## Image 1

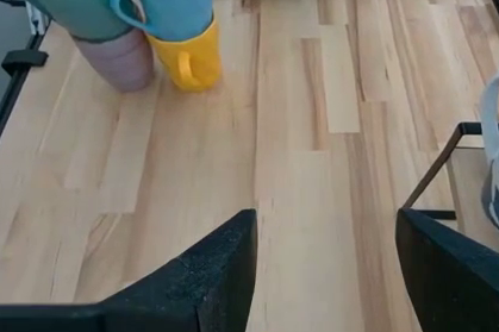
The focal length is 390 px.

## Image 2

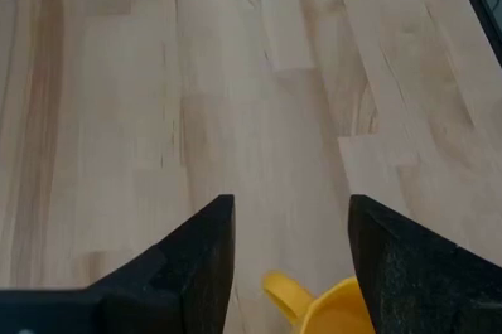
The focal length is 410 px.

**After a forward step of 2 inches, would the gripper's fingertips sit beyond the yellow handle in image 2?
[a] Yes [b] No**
b

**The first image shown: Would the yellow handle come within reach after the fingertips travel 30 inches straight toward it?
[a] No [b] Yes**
b

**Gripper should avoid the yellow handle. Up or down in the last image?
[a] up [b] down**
a

